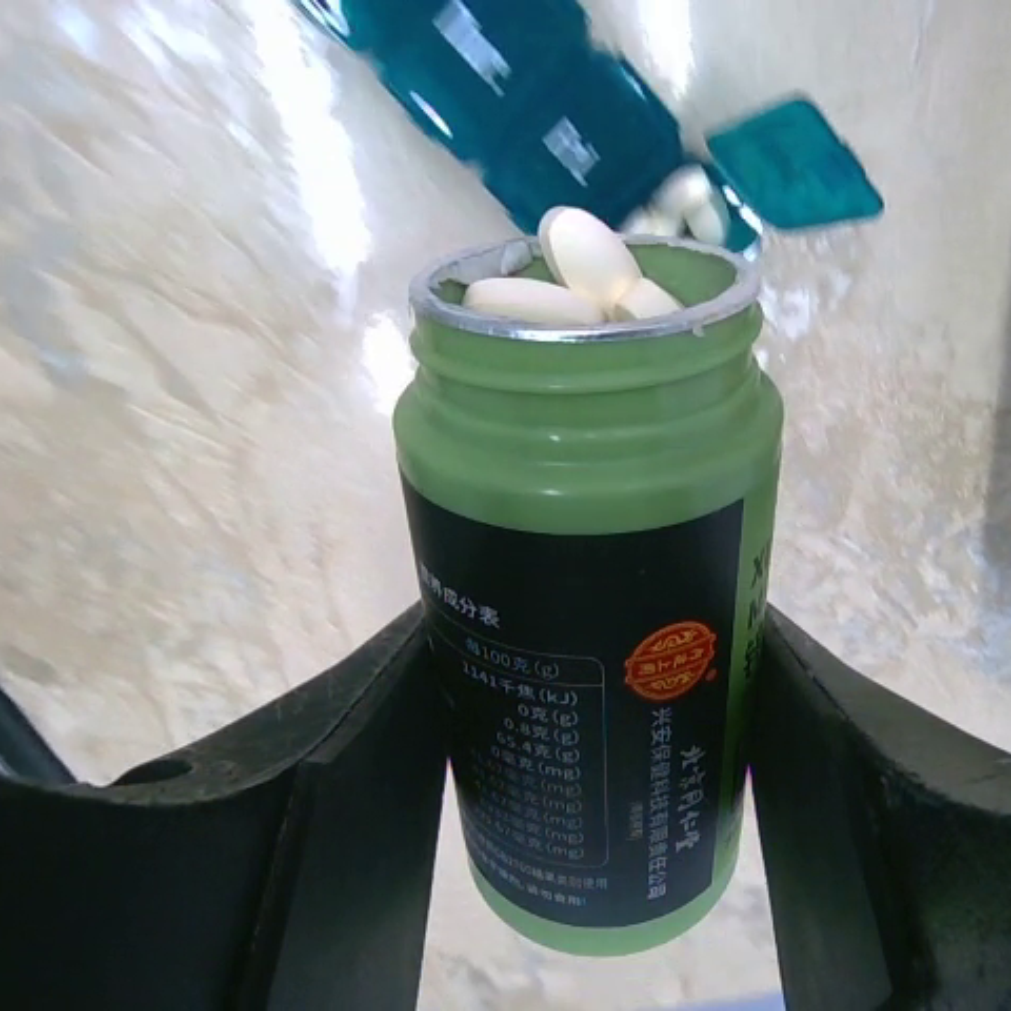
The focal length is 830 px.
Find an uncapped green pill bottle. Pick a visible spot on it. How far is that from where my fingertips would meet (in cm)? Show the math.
Where the fingertips would meet: pixel (600, 618), depth: about 14.9 cm
Uncapped green pill bottle: pixel (588, 548), depth: about 9.2 cm
Forward = object depth - fingertip depth = 9.2 - 14.9 = -5.7 cm
Right of the fingertips: about -0.1 cm
Down from the fingertips: about -1.5 cm
Distance = sqrt(forward^2 + right^2 + down^2) = sqrt((-5.7)^2 + (-0.1)^2 + (-1.5)^2) = 5.9 cm
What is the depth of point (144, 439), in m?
0.23
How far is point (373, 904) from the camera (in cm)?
9.3
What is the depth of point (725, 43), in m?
0.19
